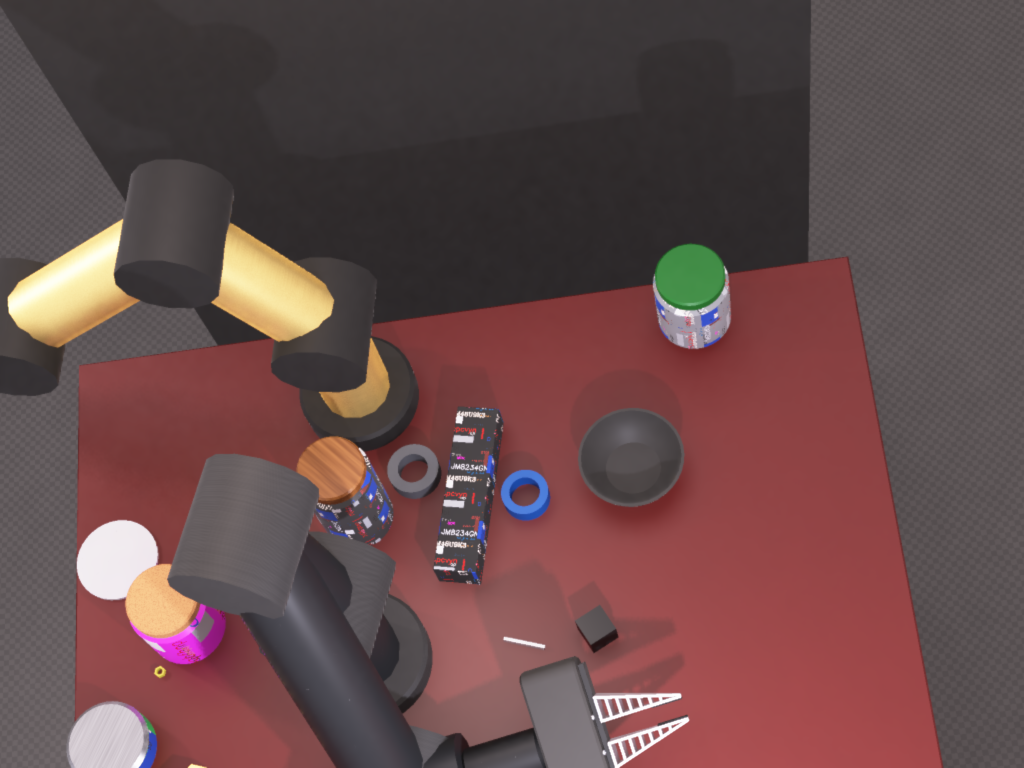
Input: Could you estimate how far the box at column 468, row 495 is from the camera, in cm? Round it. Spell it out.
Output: One hundred ninety-four centimetres
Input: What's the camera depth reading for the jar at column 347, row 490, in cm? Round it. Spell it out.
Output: One hundred eighty-four centimetres
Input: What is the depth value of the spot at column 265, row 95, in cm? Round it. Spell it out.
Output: Two hundred twenty-four centimetres
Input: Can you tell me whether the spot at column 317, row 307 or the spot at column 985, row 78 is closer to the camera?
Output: The spot at column 317, row 307
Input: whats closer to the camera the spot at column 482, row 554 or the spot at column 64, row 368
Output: The spot at column 482, row 554
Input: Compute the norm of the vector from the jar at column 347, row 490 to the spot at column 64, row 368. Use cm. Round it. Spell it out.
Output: One hundred thirty-seven centimetres
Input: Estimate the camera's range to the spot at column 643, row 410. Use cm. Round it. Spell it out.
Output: One hundred ninety-five centimetres
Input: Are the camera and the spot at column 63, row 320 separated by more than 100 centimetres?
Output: Yep
